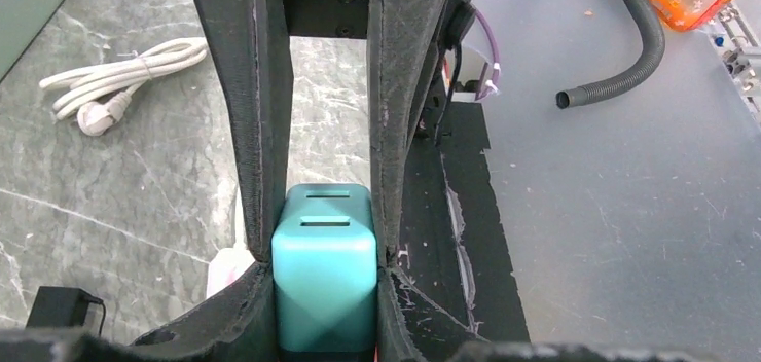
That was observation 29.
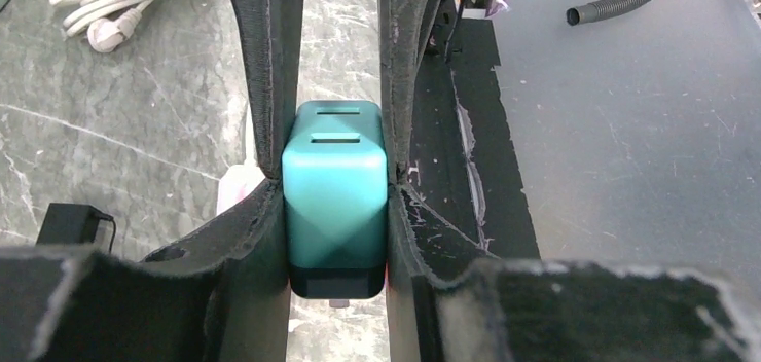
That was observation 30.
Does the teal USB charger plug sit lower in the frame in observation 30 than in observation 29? no
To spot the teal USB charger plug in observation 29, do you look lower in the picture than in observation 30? yes
